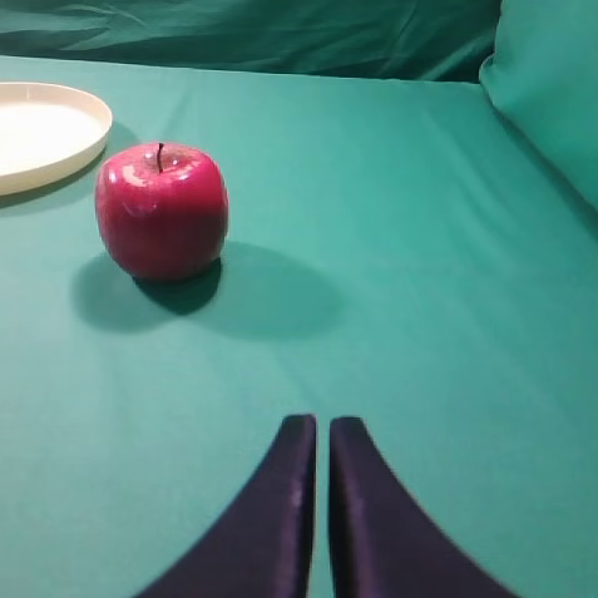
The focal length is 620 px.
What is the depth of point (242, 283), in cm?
37.6
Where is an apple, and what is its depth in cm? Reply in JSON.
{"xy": [162, 196], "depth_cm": 32.9}
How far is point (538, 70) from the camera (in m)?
0.53
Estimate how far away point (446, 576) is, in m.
0.07
